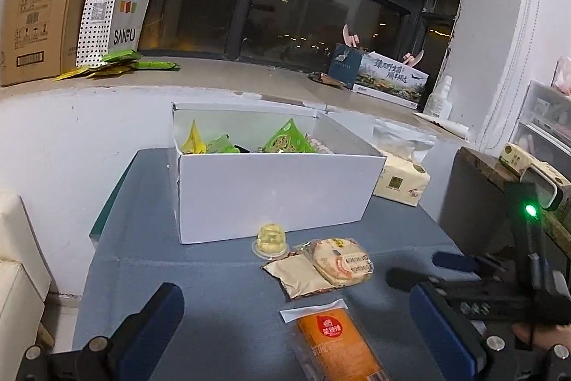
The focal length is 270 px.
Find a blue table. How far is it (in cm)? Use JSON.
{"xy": [197, 347], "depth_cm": 21.1}
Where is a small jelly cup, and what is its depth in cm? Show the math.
Pixel: (269, 247)
Edges: (252, 245), (286, 238)
Span in pixels = sqrt((286 - 252)^2 + (245 - 238)^2) = 35 px
Physical span: about 4.3 cm
Distance = focal length * physical span / span in pixels = 270 * 4.3 / 35 = 33.2 cm
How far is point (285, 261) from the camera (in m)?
0.31
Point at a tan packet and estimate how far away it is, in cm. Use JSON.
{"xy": [295, 276], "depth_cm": 29.4}
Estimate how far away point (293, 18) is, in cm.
87.4
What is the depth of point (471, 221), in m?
0.99
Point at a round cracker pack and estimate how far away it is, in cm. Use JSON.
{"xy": [342, 262], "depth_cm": 32.2}
